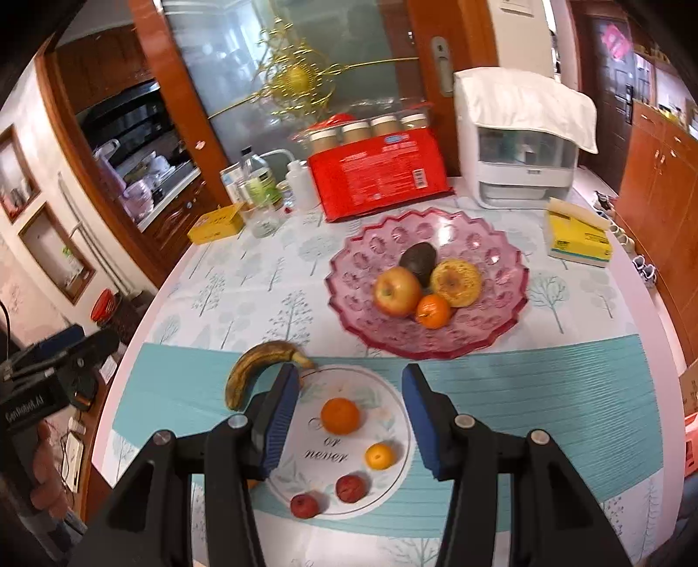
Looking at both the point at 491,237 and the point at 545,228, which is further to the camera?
the point at 545,228

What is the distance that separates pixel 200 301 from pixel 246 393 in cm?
27.9

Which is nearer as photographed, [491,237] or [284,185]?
[491,237]

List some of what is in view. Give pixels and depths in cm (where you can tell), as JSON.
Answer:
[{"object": "yellow fruit", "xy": [456, 282], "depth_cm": 32.7}, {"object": "pink glass bowl", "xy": [493, 249]}, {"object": "apple", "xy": [396, 291], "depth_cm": 32.7}, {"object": "yellow tissue pack", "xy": [576, 238]}, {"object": "avocado", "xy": [419, 260], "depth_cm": 37.1}, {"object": "small orange", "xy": [433, 311], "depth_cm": 32.4}]

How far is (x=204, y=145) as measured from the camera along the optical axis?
0.624 meters

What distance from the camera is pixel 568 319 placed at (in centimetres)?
29.8

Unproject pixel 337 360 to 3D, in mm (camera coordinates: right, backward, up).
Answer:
(-17, -359, -84)

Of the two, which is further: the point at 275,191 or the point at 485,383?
the point at 275,191

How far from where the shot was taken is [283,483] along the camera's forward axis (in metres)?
0.263

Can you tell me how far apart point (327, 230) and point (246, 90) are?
0.479m

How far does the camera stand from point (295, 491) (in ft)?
0.830

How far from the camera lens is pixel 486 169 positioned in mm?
408

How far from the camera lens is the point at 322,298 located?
1.438 ft

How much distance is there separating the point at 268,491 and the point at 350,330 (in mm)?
231

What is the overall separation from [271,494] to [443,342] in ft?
0.929

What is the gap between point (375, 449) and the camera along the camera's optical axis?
0.245 meters

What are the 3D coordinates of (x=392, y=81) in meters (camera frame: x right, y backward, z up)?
(0.104, -0.482, 0.532)

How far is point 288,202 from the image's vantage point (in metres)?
0.674
